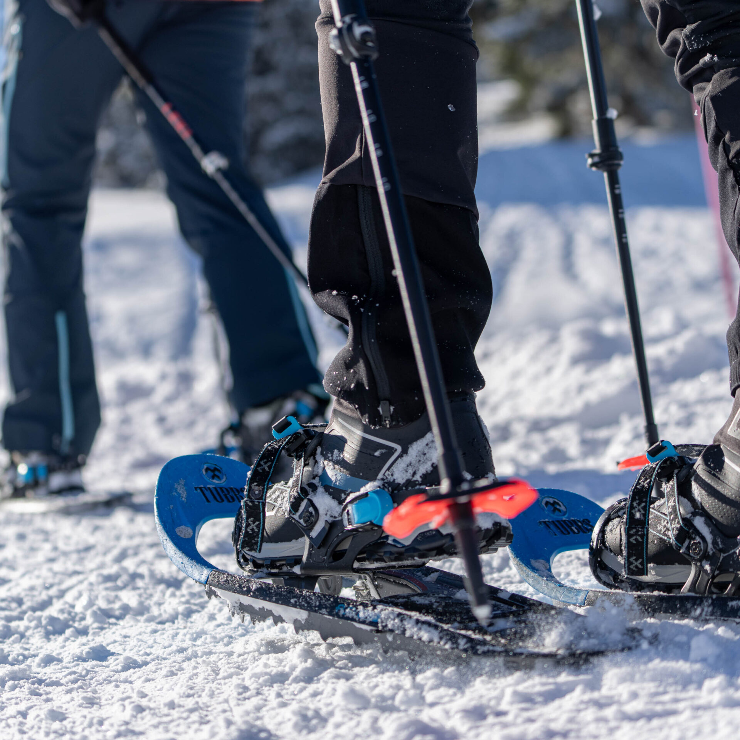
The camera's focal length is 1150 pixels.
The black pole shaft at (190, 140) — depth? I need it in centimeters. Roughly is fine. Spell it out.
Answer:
One hundred ninety-four centimetres.
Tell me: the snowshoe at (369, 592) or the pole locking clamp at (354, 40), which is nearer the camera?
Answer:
The pole locking clamp.
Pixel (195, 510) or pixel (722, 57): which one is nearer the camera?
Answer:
Pixel (722, 57).
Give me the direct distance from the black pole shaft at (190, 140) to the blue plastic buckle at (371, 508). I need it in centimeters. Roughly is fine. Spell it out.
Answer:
One hundred centimetres.
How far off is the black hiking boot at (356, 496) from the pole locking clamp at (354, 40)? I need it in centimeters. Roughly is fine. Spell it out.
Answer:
Forty-four centimetres.
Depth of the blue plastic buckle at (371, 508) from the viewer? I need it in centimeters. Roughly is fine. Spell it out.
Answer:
One hundred fourteen centimetres.
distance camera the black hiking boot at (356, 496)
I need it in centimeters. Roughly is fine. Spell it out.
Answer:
One hundred sixteen centimetres.
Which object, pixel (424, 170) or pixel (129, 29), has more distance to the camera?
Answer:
Pixel (129, 29).
